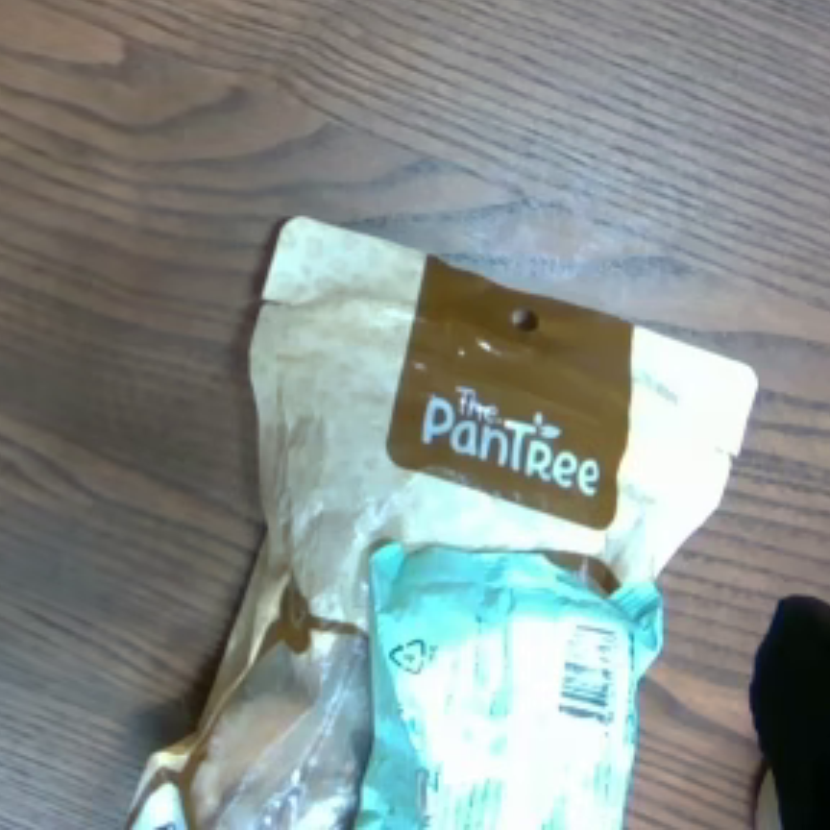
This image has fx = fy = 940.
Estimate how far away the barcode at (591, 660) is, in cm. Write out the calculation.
Real size ≈ 2.3 cm
Endpoints: (583, 719), (596, 628)
Size in pixels = √((596 - 583)² + (719 - 628)²) = 92 px
Depth = focal length · real size / size in pixels = 940 · 2.3 / 92 = 23.5 cm
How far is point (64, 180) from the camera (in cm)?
28.9
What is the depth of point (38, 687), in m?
0.295
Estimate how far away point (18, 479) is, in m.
0.292
